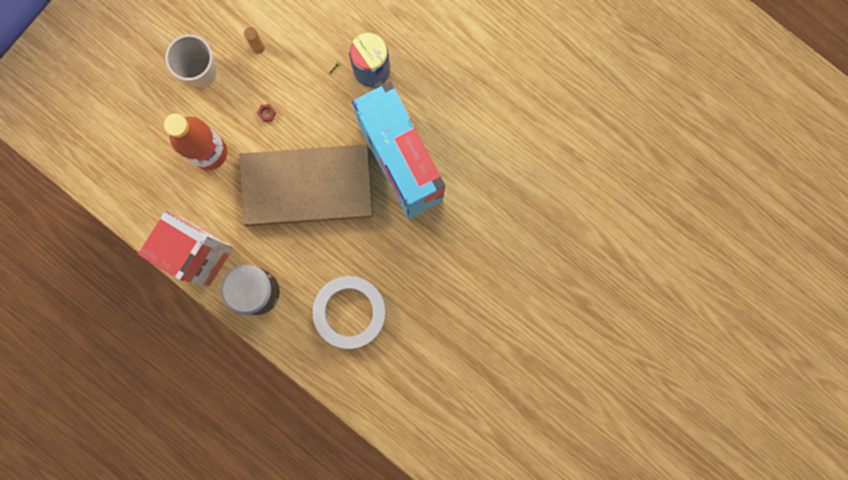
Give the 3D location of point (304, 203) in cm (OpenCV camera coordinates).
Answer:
(-18.8, -5.7, 164.7)

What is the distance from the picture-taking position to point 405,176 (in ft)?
4.891

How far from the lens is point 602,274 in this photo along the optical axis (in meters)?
1.670

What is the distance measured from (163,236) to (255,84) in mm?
349

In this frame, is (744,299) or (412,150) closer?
(412,150)

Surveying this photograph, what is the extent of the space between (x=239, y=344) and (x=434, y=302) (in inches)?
36.88

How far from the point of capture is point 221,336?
2474mm

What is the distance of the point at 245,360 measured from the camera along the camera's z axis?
2.470m

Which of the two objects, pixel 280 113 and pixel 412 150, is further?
pixel 280 113

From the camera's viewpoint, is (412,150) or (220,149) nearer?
(412,150)

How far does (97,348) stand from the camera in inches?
97.29

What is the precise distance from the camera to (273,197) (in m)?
1.648

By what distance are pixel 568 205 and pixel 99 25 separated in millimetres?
812

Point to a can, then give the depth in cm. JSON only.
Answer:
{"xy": [250, 290], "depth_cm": 155.6}

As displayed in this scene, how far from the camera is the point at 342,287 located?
164.3 cm

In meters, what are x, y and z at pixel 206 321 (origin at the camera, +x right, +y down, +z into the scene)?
(-0.513, 0.192, 2.477)

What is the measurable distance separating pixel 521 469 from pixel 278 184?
587mm

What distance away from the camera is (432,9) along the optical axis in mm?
1704
